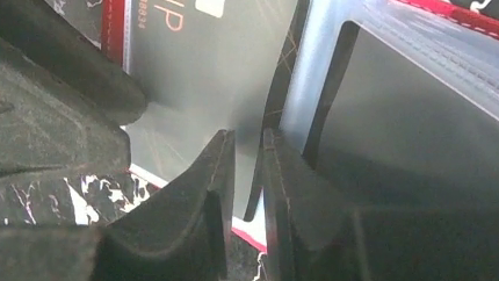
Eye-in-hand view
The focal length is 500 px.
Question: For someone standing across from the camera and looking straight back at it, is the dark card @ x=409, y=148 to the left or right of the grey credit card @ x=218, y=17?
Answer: Left

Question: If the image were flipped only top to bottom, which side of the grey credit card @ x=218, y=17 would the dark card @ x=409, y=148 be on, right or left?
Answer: Right

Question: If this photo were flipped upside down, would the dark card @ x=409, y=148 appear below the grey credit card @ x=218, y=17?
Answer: No

